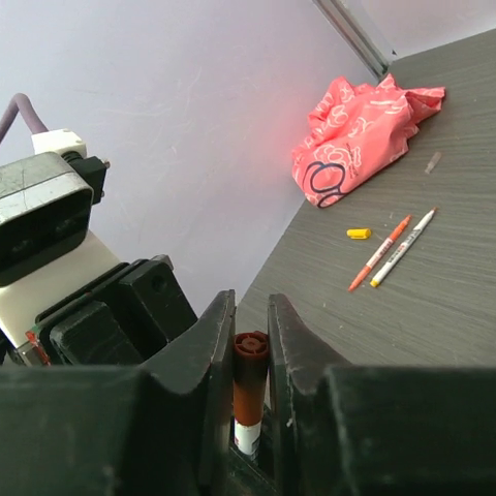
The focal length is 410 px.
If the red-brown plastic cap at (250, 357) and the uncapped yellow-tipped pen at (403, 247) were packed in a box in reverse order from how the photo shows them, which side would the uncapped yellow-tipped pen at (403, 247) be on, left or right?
left
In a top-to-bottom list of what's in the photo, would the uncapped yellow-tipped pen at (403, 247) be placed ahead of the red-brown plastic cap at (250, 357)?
yes
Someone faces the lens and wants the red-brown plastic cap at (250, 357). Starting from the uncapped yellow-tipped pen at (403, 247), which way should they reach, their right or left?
right
